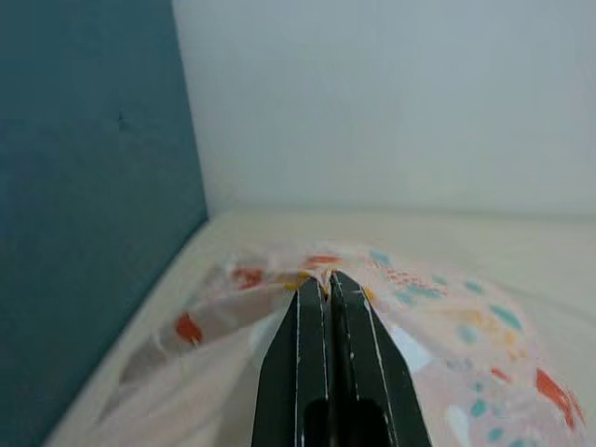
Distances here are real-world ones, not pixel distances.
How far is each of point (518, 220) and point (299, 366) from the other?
91.6 cm

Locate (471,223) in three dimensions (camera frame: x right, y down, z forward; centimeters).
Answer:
(37.8, 0.1, 82.8)

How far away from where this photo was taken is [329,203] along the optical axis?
877 millimetres

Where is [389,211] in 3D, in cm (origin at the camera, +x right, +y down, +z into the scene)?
(20.8, -2.5, 87.3)

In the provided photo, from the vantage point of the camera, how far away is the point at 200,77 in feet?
2.65

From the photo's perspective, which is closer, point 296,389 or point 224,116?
point 296,389

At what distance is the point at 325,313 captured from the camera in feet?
0.30

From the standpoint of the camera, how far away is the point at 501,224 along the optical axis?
2.720 ft

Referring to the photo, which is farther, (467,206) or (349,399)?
(467,206)

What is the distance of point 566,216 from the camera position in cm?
85.1

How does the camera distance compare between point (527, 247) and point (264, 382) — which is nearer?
point (264, 382)

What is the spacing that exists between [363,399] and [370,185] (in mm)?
808

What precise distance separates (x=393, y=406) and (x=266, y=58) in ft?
2.71

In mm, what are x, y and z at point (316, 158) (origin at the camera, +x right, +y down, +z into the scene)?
(37, -142, 840)

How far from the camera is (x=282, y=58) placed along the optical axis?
79.5 cm

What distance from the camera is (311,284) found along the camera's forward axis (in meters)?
0.11

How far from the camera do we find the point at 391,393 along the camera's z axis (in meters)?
0.07

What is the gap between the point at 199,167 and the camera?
84.9 cm

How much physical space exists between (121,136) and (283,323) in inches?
19.44

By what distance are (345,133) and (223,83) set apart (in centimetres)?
28.0

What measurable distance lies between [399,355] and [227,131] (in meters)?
0.81
